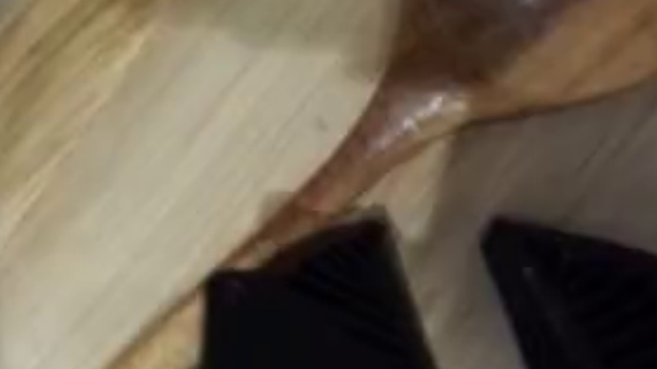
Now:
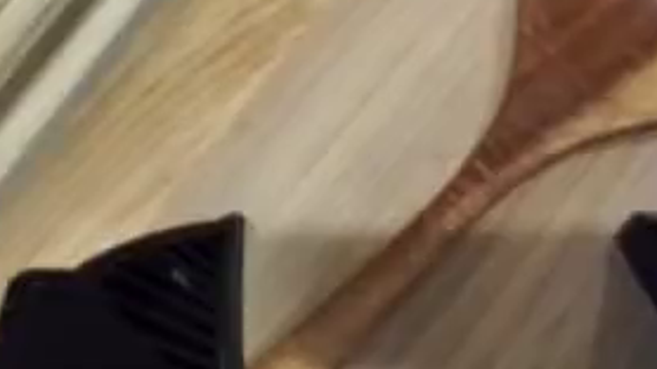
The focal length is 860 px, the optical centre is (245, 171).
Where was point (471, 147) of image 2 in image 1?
[351, 124]
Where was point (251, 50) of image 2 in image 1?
[133, 7]
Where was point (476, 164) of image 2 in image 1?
[351, 147]
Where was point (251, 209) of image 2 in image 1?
[141, 176]
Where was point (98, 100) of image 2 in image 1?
out of view
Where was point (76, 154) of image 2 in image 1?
out of view
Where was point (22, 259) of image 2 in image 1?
out of view
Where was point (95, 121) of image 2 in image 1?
out of view
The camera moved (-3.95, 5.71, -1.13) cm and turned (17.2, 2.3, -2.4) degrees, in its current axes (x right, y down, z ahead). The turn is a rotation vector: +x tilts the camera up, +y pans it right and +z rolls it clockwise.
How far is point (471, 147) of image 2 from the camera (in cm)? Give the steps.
Match in image 1: (351, 124)
Lens distortion: small
Without the rotation = (351, 124) rotated by (-17.2, -2.3, 2.4) degrees = (315, 390)
Disparity in y = 390 - 147 = 243 px
Pixels from centre = 390 - 171 = 219 px
Depth = (focal length * move down - pixels from centre * move ahead) / disparity = (860 * 5.71 - 219 * (-1.13)) / 243 = (4910.6 - (-247.47)) / 243 = 5158.07 / 243 = 21.2 cm
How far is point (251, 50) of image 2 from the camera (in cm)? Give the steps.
Match in image 1: (133, 7)
Lens distortion: small
Without the rotation = (133, 7) rotated by (-17.2, -2.3, 2.4) degrees = (101, 262)
Disparity in y = 262 - 50 = 212 px
Pixels from centre = 262 - 171 = 91 px
Depth = (focal length * move down - pixels from centre * move ahead) / disparity = (860 * 5.71 - 91 * (-1.13)) / 212 = (4910.6 - (-102.83)) / 212 = 5013.43 / 212 = 23.6 cm
